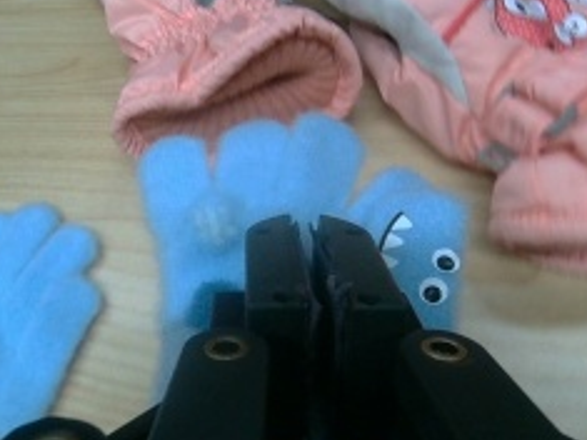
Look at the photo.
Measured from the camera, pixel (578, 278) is 0.19 m away.
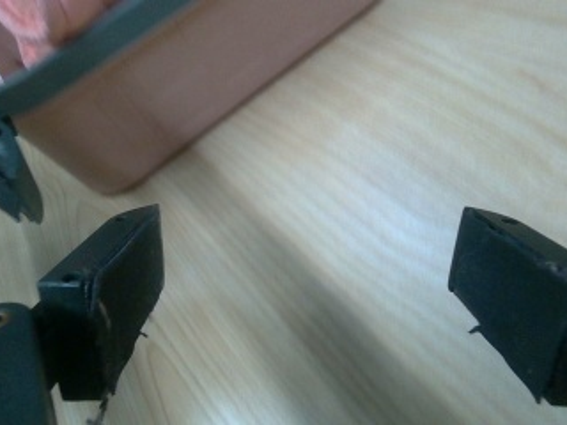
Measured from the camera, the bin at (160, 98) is 0.20 m away.
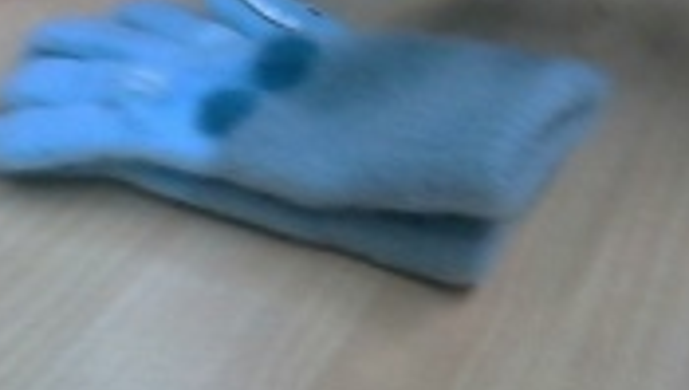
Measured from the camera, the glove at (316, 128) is 0.19 m away.
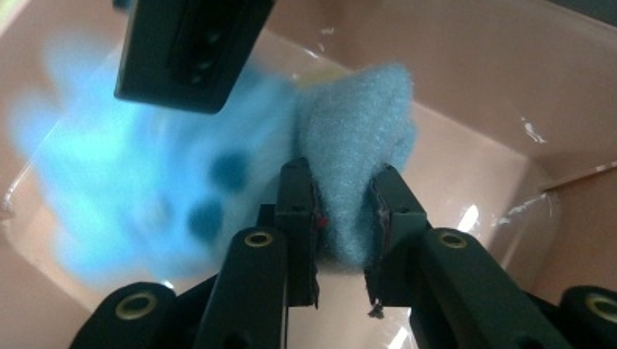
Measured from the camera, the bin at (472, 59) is 0.13 m away.
